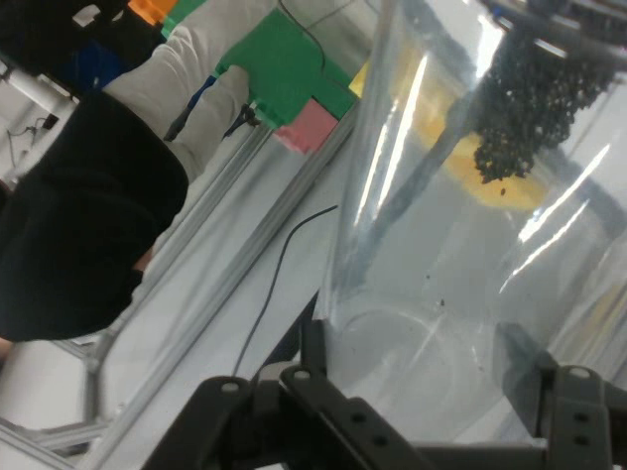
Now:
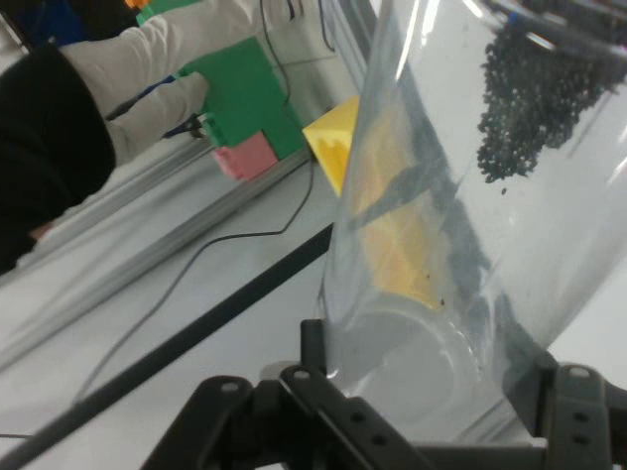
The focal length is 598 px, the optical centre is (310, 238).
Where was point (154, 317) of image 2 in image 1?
[271, 308]
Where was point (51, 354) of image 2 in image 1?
[193, 367]
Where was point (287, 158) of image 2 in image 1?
[344, 117]
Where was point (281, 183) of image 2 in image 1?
[347, 142]
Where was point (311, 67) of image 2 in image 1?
[339, 16]
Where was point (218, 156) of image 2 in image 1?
[280, 136]
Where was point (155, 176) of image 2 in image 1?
[229, 175]
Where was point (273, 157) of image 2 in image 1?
[332, 119]
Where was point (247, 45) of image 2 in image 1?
[270, 19]
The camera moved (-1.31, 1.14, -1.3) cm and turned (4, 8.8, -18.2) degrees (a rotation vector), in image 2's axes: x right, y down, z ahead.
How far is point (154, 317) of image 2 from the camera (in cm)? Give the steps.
Same point in image 1: (271, 308)
Lens distortion: small
With the camera's turn undone = (271, 308) rotated by (-4, -8.8, 18.2) degrees = (150, 321)
Disparity in x = 150 - 154 = -4 px, too small to triangulate
Depth by eye ≈ 198.5 cm
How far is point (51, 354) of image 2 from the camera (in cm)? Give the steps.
Same point in image 1: (193, 367)
Lens distortion: small
With the camera's turn undone = (193, 367) rotated by (-4, -8.8, 18.2) degrees = (48, 357)
Disparity in x = 48 - 51 = -3 px, too small to triangulate
Depth by eye ≈ 209.5 cm
